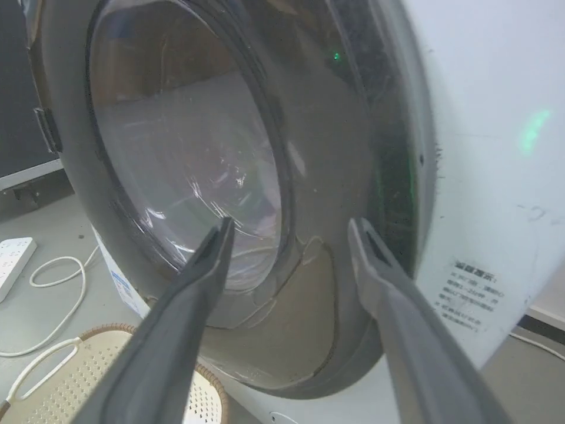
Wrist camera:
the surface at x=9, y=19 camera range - 0.76 meters
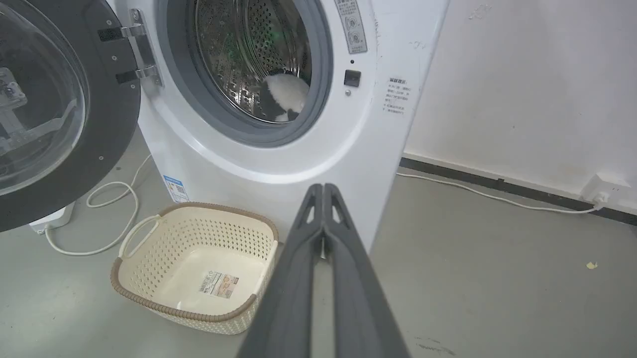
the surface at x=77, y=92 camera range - 0.38 meters
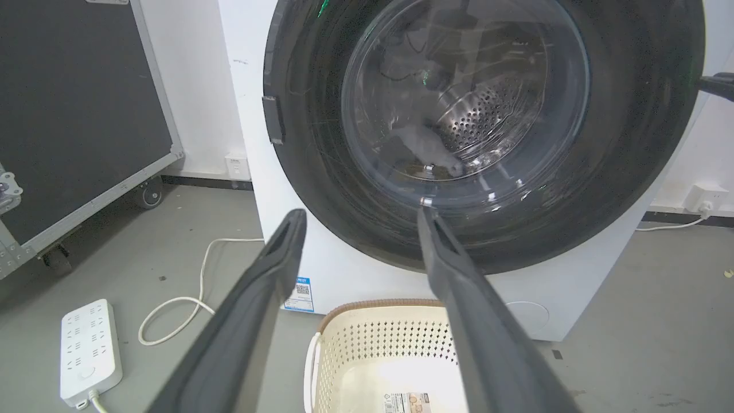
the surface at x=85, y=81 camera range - 0.72 meters
